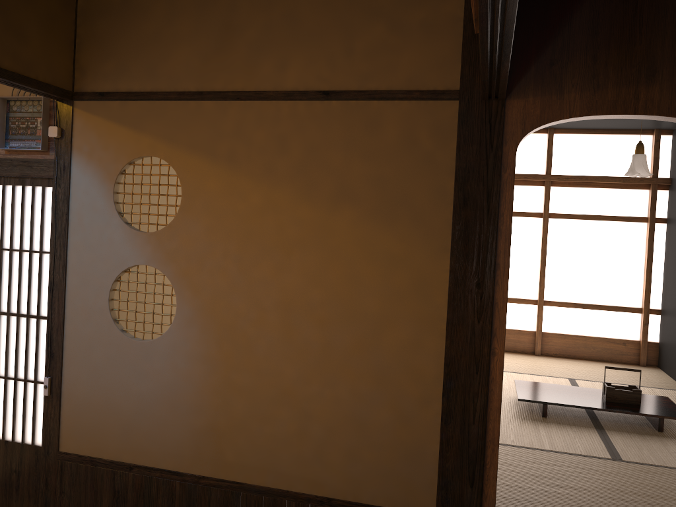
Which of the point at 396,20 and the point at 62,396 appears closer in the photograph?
the point at 396,20

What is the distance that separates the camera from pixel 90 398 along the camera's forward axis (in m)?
3.30

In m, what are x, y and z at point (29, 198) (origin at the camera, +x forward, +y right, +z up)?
(5.13, -2.71, 0.33)

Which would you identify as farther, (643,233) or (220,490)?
(643,233)

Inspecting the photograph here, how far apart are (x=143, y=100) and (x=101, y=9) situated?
1.93 feet

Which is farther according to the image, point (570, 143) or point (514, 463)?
point (570, 143)

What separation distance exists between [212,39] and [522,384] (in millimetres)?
3664

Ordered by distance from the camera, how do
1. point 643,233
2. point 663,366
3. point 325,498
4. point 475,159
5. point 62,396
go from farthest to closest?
1. point 643,233
2. point 663,366
3. point 62,396
4. point 325,498
5. point 475,159

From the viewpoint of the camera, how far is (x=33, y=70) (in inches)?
119

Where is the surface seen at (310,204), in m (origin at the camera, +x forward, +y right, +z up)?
(2.97, -0.14, 0.16)

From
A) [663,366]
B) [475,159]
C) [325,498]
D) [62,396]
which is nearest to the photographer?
[475,159]

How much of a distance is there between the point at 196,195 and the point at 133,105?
63 cm

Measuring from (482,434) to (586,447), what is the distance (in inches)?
59.7

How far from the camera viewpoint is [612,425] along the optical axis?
433 cm

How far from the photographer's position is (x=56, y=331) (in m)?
3.35

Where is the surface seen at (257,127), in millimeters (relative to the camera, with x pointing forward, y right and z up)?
(3040, -417, 569)

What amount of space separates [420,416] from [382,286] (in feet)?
2.16

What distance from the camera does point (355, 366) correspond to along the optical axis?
9.59 ft

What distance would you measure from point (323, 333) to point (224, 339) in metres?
0.55

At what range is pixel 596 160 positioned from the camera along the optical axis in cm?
1059

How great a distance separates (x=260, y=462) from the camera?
305 cm

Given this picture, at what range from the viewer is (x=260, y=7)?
303 cm

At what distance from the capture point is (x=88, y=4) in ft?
10.8
